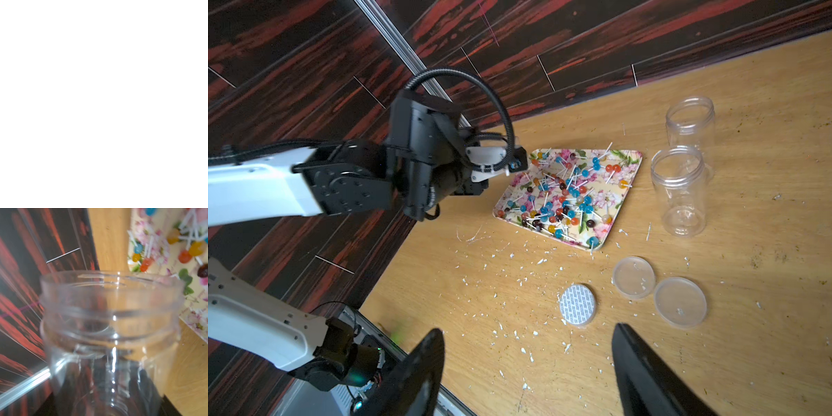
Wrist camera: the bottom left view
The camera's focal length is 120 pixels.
(1) Lateral offset direction of the candies at pixel 204,249 relative to the TCP: left or right?
Solution: right
(2) How far must I push the gripper forward so the fingertips line up with the candies at pixel 204,249? [cm]
Solution: 7.2
(3) Report the candies at pixel 204,249's offset above or below the gripper's aim line in the end effector's frame. [cm] Count down as positive.
Solution: -8.9
